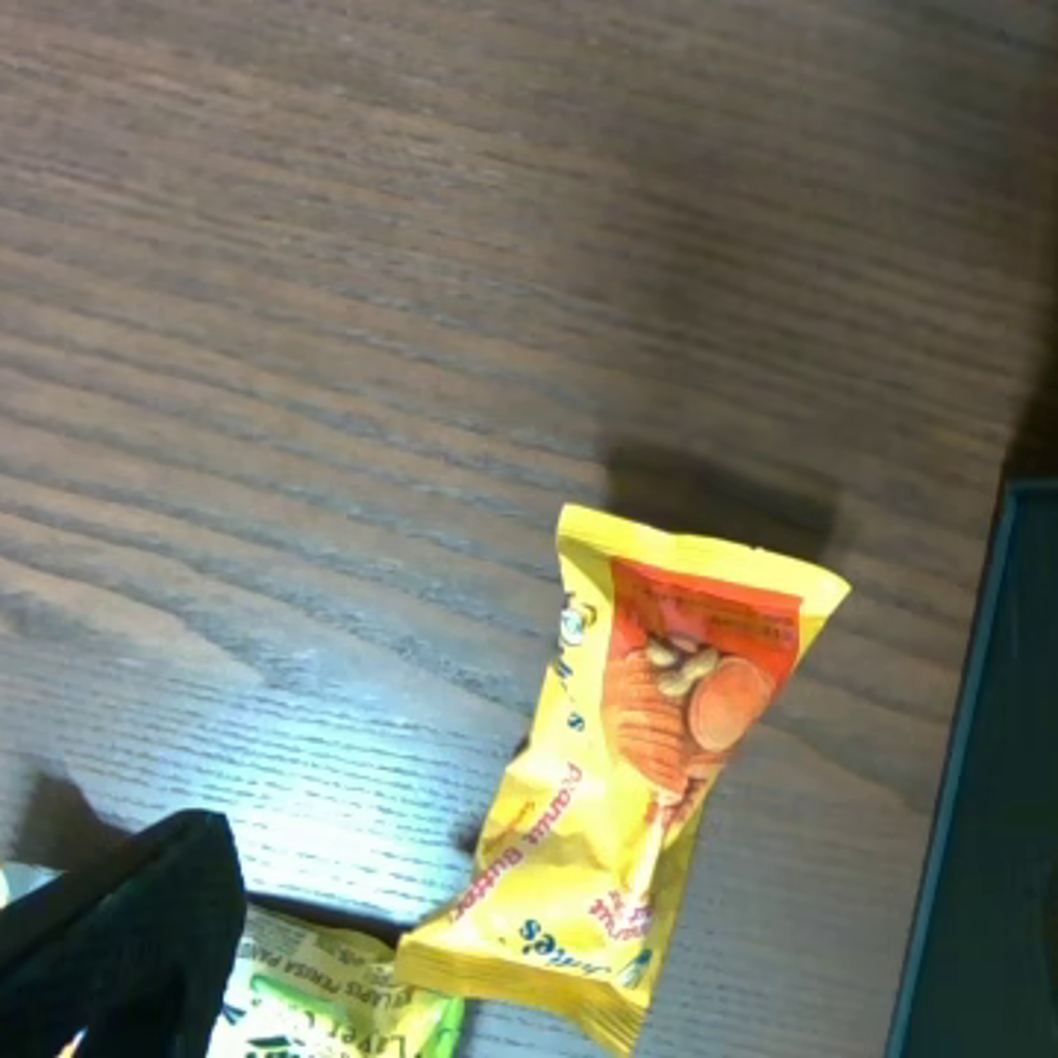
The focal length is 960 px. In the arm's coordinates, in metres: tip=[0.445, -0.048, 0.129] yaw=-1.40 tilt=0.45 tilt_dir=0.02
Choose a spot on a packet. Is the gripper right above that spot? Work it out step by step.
Packet: pixel (697, 612)
Where the gripper would land: (595, 685)
Gap right in the picture ≈ 0.021 m
Gap up in the picture ≈ 0.016 m
Picture right, in the arm's axes = (cos(yaw), sin(yaw)) = (cos(-1.40), sin(-1.40)) = (0.170, -0.985)
Picture up, in the arm's axes = (-sin(yaw), cos(yaw)) = (0.985, 0.170)
Move = gap right × picture right + gap up × picture up = 0.021 × (0.170, -0.985) + 0.016 × (0.985, 0.170) = (0.019, -0.018) m
Goal = tip + move = (0.445, -0.048) + (0.019, -0.018) = (0.464, -0.066) m
Distance to move = √(0.019² + (-0.018)²) = 0.026 m
Lined up (within 0.02 m)? 0.026 ≥ 0.02, so no
